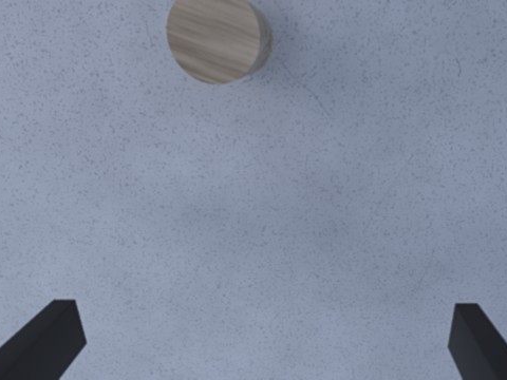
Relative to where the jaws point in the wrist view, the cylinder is 7.6 centimetres up.
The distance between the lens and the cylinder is 12.1 centimetres.
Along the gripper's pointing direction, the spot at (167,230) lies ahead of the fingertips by 9.6 centimetres.
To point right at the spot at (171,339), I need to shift 7.4 centimetres left and 9.6 centimetres down.
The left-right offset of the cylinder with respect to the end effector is 1.8 centimetres left.
